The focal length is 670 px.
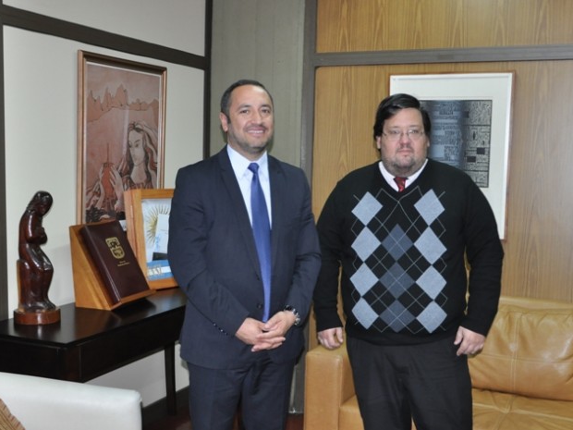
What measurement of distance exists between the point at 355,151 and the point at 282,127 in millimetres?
455

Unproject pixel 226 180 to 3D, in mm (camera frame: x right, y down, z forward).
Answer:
(-190, -109, 2119)

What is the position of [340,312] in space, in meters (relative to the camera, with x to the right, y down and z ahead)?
(0.28, 0.50, 3.43)

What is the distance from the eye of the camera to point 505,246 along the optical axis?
10.4 feet

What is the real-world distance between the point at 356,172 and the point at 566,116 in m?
1.32

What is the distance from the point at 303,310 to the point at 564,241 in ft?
5.10

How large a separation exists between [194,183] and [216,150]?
5.83 feet

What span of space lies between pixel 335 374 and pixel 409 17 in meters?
1.75

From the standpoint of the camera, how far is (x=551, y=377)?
2.81m

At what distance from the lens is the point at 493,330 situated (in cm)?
297

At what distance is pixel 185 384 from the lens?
374cm

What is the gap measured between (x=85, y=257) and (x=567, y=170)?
218 centimetres

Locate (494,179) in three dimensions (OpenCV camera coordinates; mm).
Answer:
(991, -167, 3167)

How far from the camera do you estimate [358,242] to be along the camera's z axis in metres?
2.15

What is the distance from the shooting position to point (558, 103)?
3.05 m

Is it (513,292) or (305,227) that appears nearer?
(305,227)

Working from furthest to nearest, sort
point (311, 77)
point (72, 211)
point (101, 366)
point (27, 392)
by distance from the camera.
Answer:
point (311, 77) > point (72, 211) > point (101, 366) > point (27, 392)

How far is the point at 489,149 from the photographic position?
3.16m

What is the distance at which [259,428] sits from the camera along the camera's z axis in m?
2.18

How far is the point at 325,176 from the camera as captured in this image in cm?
353

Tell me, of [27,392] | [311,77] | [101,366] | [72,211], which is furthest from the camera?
[311,77]

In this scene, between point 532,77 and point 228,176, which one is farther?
point 532,77

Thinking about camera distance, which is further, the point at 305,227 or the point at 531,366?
the point at 531,366
